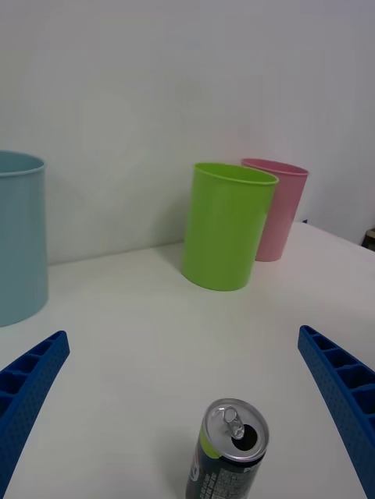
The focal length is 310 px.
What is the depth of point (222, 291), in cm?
61.7
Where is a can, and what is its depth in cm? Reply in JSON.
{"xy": [227, 456], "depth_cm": 21.9}
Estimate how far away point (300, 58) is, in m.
0.76
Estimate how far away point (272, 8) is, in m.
0.66
